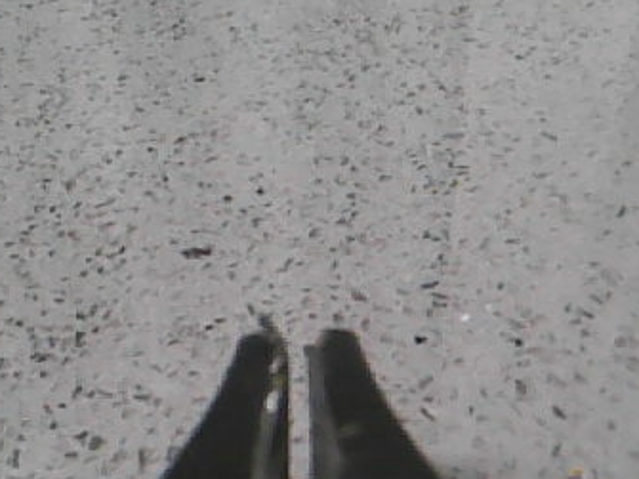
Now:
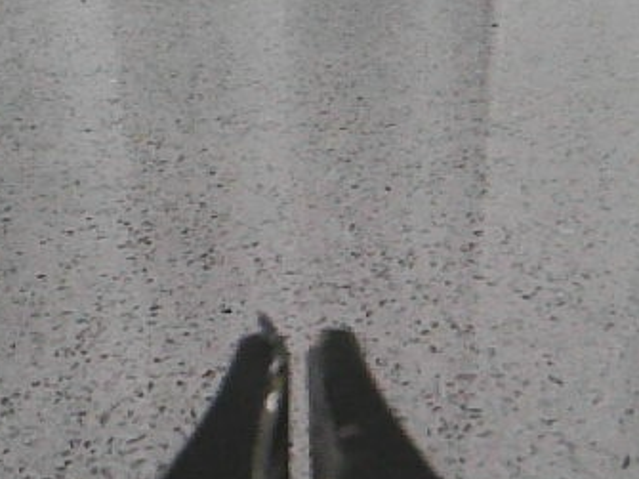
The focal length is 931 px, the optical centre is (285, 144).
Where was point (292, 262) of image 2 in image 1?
[269, 30]
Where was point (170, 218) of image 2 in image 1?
out of view
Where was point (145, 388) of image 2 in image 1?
[113, 155]
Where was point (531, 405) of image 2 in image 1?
[521, 161]
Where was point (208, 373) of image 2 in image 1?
[180, 139]
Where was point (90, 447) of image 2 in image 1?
[55, 212]
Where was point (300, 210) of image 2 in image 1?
out of view
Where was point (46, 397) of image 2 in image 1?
[8, 166]
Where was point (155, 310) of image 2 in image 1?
[123, 80]
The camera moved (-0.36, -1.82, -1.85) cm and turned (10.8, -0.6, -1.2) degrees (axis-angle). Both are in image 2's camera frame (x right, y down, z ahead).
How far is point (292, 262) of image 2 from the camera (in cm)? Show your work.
Match in image 1: (269, 30)
Lens distortion: small
Corrected for the turn = (269, 30) rotated by (-10.8, 0.6, 1.2) degrees = (279, 206)
Shift in y = 206 - 262 = -56 px
Pixels from centre = 206 - 144 = 62 px
Depth = (focal length · move down - pixels from centre · move ahead) / shift = (931 · (-1.82) - 62 · (-1.85)) / (-56) = (-1694.42 - (-114.7)) / (-56) = -1579.72 / (-56) = 28.2 cm
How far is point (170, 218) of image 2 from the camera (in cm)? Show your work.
Match in image 1: out of view, so can't triangulate
Estimated depth ≈ 31.0 cm
